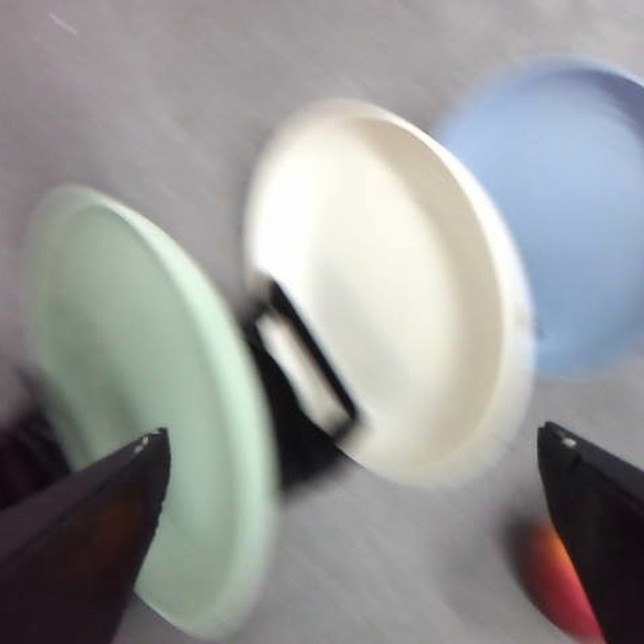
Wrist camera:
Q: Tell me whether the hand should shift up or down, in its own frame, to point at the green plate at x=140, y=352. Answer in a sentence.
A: In the gripper's own frame, the vertical direction toward the green plate at x=140, y=352 is down.
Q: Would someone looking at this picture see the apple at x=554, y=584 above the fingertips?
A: No.
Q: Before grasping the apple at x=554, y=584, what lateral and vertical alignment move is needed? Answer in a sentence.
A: Move the gripper 11.6 cm to the right and 19.6 cm down.
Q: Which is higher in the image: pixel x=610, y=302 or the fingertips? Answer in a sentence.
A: In the image, pixel x=610, y=302 appears higher than the fingertips.
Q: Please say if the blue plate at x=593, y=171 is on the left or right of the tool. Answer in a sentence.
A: That's right.
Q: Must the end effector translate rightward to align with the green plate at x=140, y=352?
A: no
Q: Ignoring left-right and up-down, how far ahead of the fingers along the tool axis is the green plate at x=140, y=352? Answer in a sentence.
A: It's 14.8 cm.
